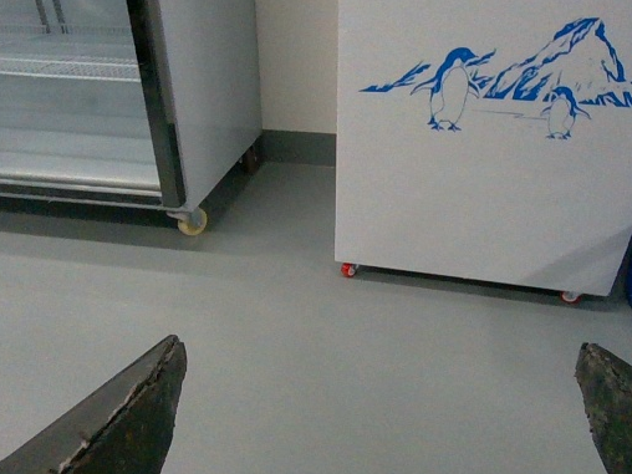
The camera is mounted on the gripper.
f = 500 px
Please determine whether the surface at (x=136, y=448) is closer to the camera than the surface at (x=464, y=96). (Y/N) -> Y.
Depth of the surface at (x=337, y=248) from the viewer (mm)? Answer in a sentence. -> In camera coordinates, the surface at (x=337, y=248) has a depth of 946 millimetres.
Could you estimate how far the surface at (x=169, y=88) is from the camera (mm)? Answer in a sentence. -> The camera's distance to the surface at (x=169, y=88) comes out to 883 millimetres.
Estimate the distance from the camera to the surface at (x=69, y=439). Use mm. Answer in a sentence. -> In this image, the depth of the surface at (x=69, y=439) is roughly 70 millimetres.
From the camera, how far is the surface at (x=544, y=137) (mm)? Answer in a sentence. -> The camera sees the surface at (x=544, y=137) at a depth of 749 millimetres.
